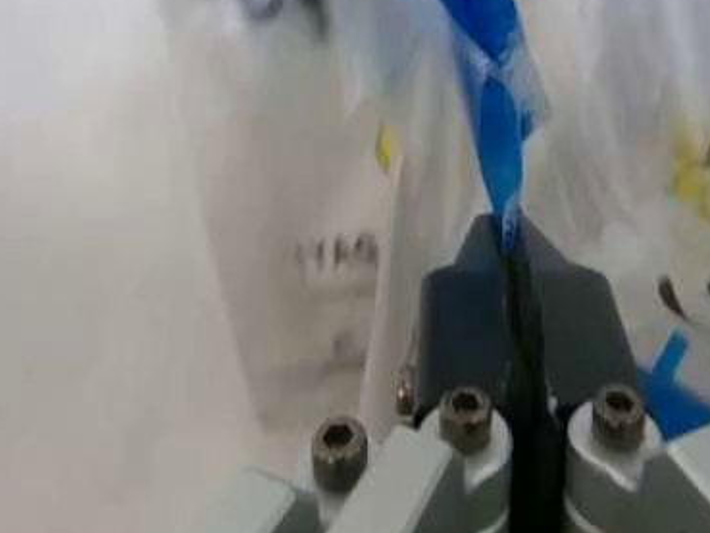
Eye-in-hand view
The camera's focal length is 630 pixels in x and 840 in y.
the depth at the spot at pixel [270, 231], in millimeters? The spot at pixel [270, 231] sits about 384 mm away.
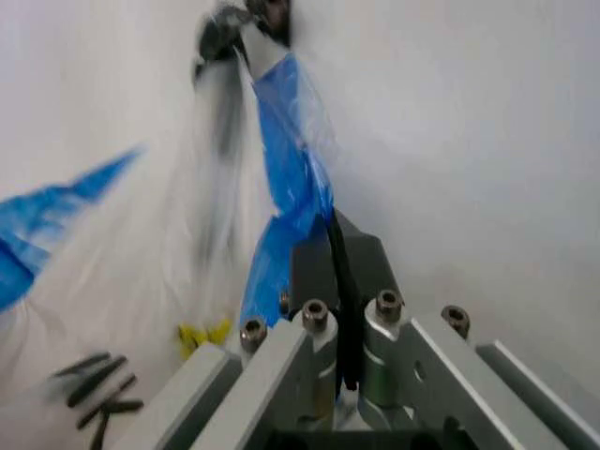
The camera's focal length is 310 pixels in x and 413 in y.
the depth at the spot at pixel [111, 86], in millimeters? The spot at pixel [111, 86] sits about 428 mm away.
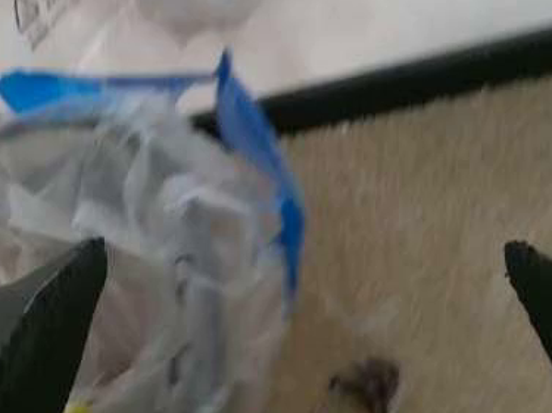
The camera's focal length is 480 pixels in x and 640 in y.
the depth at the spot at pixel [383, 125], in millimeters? The spot at pixel [383, 125] sits about 537 mm away.
